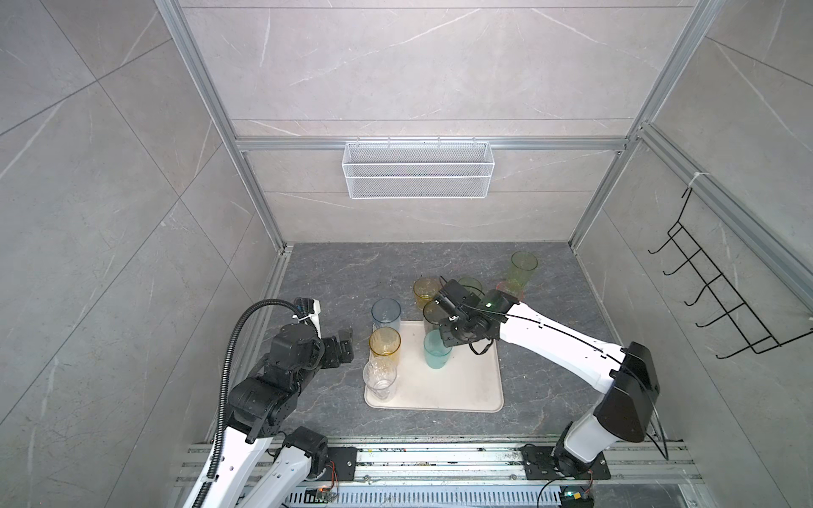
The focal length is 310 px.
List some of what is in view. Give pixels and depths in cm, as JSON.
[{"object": "tall blue glass", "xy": [386, 308], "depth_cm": 87.4}, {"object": "short clear glass", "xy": [379, 371], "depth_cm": 84.9}]
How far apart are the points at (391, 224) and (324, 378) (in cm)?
60.7
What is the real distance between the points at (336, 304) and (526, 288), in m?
0.668
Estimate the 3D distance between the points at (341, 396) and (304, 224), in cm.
67.3
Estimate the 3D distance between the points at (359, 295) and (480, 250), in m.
0.505
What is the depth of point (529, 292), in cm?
108.6
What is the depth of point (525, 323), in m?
0.519
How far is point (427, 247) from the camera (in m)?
1.233
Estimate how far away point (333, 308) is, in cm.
104.4
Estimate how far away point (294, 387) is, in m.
0.488
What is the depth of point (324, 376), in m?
0.893
